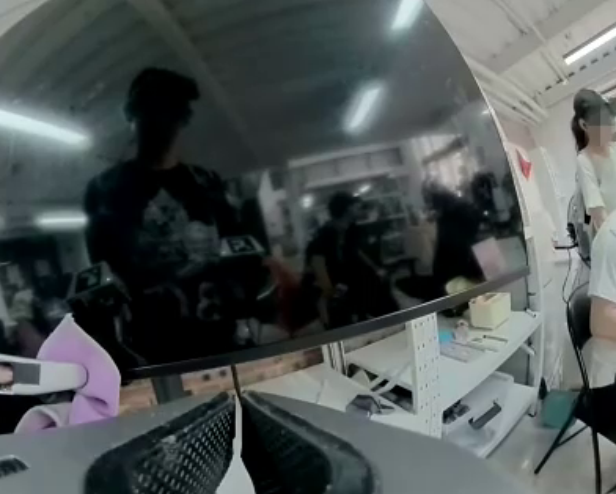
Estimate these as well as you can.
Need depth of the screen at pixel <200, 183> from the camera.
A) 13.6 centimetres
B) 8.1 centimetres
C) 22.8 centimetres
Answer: C) 22.8 centimetres
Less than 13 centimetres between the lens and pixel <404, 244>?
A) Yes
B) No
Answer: B) No
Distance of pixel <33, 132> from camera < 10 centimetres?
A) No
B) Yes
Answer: A) No
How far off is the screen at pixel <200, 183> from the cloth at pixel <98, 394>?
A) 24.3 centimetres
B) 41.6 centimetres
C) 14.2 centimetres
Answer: A) 24.3 centimetres
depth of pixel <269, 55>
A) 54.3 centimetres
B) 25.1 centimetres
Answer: B) 25.1 centimetres
